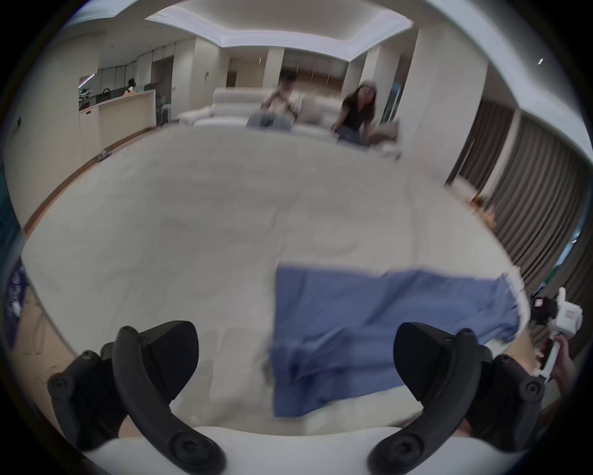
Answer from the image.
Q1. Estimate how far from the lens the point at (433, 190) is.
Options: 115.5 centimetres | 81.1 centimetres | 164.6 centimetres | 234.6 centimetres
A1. 81.1 centimetres

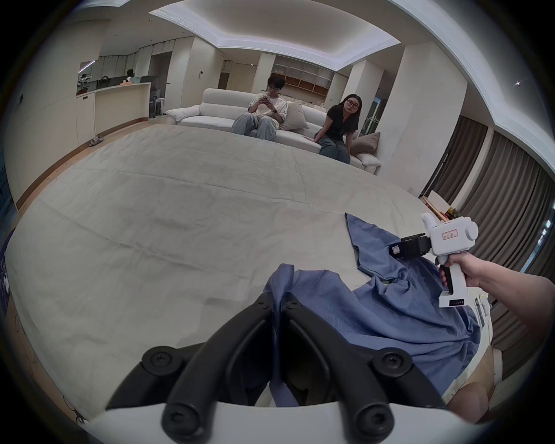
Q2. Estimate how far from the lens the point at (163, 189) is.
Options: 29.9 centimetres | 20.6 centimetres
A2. 29.9 centimetres

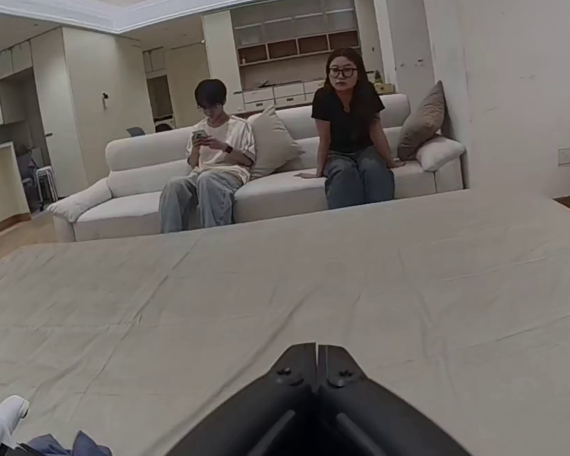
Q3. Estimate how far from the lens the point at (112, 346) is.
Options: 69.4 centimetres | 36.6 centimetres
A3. 69.4 centimetres

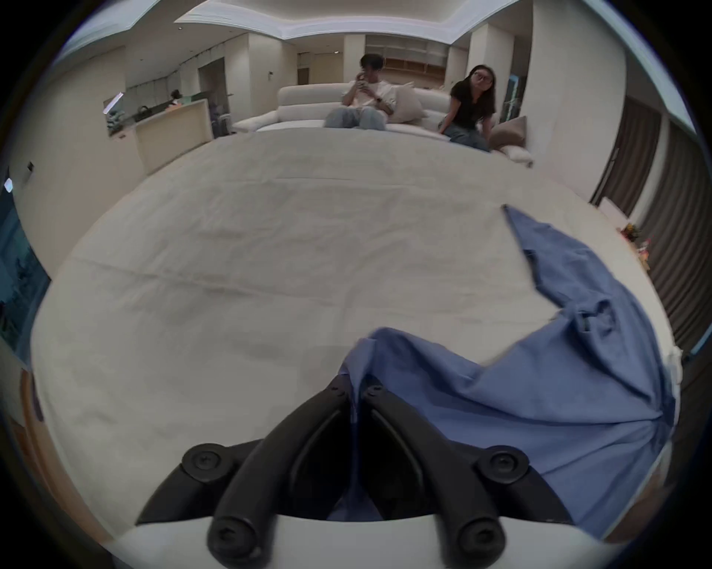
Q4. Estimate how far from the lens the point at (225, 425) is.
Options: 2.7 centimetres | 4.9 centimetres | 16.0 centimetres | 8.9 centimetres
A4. 8.9 centimetres

